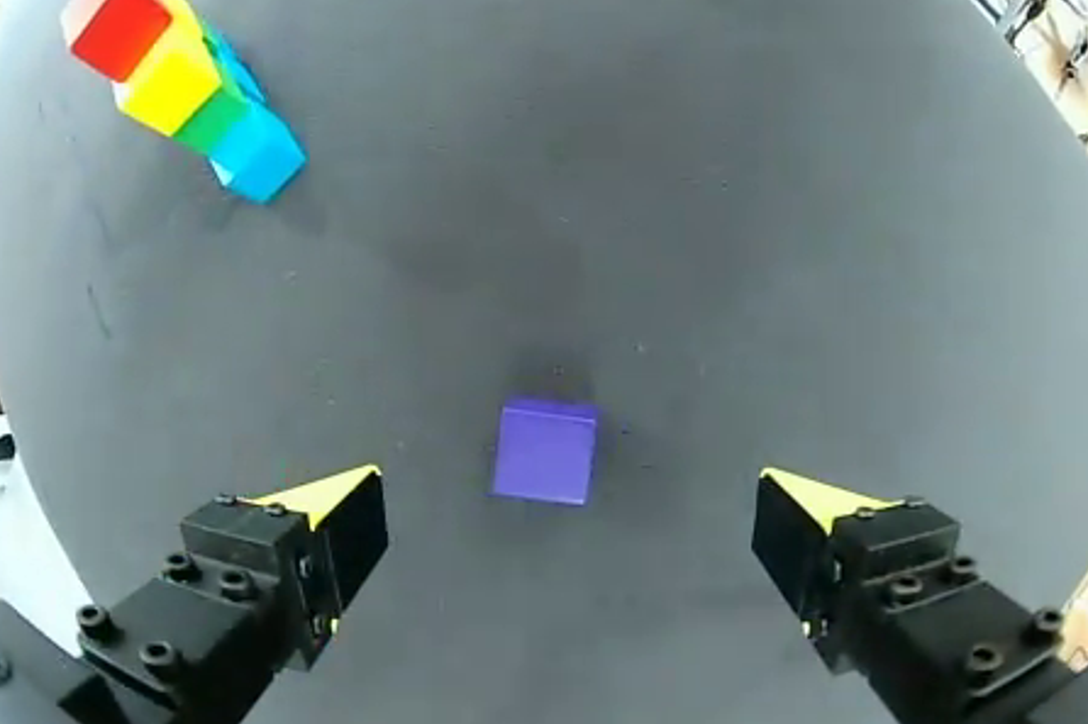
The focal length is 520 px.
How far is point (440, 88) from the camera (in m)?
0.204
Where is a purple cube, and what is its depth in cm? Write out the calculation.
Pixel: (545, 452)
Edges: (495, 445), (594, 457)
Size in the image = √((594 − 495)² + (457 − 445)²) = 100 px
Physical size ≈ 3.2 cm
Distance = focal length × physical size ÷ size in the image = 520 × 3.2 ÷ 100 = 16.6 cm
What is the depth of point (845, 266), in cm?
18.8
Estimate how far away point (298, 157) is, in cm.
19.8
